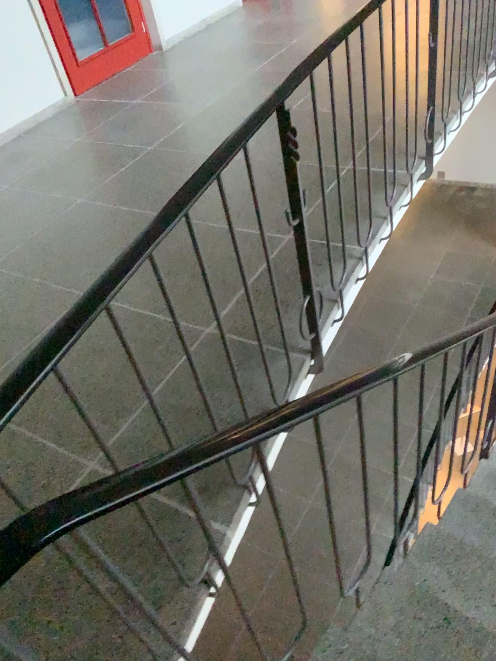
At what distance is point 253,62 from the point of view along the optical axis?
4.58 metres

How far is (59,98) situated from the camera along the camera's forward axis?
4.55 metres

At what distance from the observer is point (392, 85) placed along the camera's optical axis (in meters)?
2.74

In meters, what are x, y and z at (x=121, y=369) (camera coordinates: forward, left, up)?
(2.01, 0.46, -0.17)

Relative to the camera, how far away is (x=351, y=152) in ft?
7.51

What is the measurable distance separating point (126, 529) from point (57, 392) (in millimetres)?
696

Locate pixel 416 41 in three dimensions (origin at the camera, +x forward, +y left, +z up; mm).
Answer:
(2893, -893, 1491)

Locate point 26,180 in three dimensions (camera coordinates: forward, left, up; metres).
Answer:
(3.56, 1.44, 0.93)

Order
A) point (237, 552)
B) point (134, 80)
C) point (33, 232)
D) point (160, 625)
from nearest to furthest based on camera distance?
point (237, 552) < point (160, 625) < point (33, 232) < point (134, 80)

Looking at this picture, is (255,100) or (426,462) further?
(255,100)

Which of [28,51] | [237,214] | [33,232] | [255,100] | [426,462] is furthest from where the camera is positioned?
[28,51]

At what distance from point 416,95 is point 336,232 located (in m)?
0.91

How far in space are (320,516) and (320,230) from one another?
1.43m

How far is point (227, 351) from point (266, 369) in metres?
0.17

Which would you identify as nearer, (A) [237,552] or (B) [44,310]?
(A) [237,552]

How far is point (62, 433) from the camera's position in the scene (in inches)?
74.7

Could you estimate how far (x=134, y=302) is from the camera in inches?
85.4

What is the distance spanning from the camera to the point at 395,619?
1.57m

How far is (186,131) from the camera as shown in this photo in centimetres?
372

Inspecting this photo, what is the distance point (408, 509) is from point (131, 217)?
2063 millimetres

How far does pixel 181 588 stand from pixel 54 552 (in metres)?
0.35

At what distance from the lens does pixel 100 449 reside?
1.75 m
